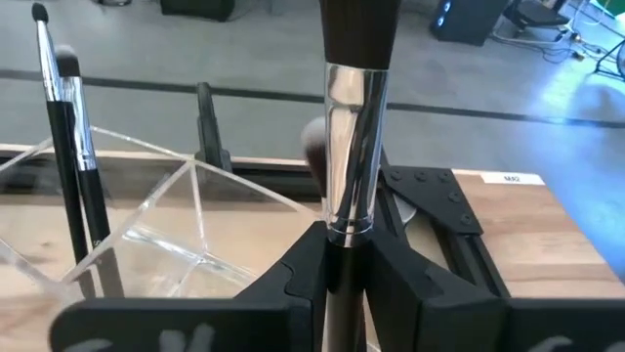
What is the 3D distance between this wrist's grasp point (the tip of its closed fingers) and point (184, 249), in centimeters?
12.1

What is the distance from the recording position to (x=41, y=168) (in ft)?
0.659

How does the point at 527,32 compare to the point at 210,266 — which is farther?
the point at 527,32

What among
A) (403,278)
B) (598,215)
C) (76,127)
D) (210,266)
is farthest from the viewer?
(598,215)

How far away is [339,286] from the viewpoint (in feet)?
0.296

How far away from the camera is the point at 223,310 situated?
35 mm

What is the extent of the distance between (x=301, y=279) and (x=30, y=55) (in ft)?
7.480

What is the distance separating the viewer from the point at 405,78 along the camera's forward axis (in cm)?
218.0

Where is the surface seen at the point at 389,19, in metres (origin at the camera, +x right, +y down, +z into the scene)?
(0.015, -0.031, 0.062)

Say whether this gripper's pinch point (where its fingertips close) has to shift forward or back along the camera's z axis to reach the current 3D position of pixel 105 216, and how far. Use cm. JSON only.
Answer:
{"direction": "forward", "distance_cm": 3.6}

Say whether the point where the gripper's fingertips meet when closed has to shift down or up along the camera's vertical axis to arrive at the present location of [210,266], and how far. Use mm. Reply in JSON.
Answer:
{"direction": "down", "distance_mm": 34}

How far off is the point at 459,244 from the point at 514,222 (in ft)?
0.269

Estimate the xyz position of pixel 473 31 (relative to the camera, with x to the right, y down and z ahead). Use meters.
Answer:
(1.385, -1.260, 2.723)

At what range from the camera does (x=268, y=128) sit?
158.7 cm

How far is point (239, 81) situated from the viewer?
71.56 inches

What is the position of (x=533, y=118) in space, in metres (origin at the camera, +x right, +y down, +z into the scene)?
(1.489, -0.396, 2.122)

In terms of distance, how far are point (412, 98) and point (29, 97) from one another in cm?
203.1

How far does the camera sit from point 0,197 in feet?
0.649

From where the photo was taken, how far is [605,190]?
172.5cm

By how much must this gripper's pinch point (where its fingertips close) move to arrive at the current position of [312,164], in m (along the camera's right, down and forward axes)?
(-0.011, -0.023, 0.006)

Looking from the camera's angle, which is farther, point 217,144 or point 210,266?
point 217,144

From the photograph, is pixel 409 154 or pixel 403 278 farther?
pixel 409 154

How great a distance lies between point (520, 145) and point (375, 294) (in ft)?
7.152

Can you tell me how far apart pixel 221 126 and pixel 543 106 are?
7.363ft

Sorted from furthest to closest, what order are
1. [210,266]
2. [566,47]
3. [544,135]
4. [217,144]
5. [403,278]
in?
1. [566,47]
2. [544,135]
3. [217,144]
4. [210,266]
5. [403,278]

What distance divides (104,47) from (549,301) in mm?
2316

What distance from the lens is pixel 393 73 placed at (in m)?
2.190
